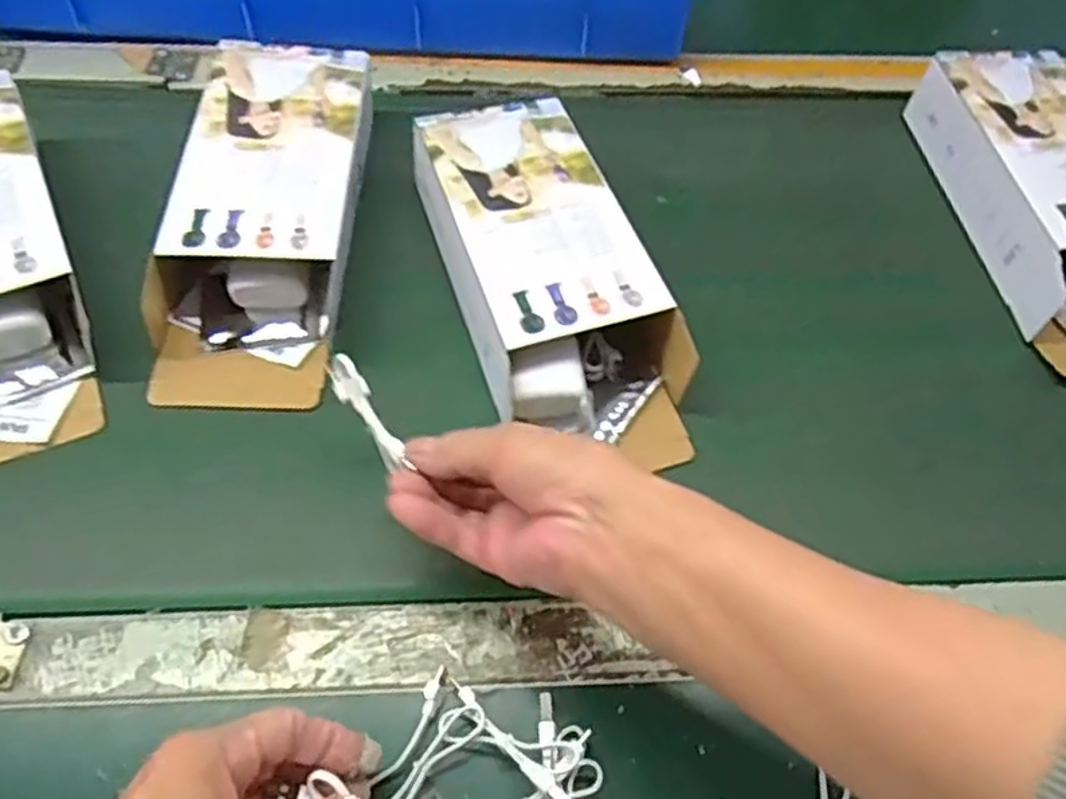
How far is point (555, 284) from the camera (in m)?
0.467
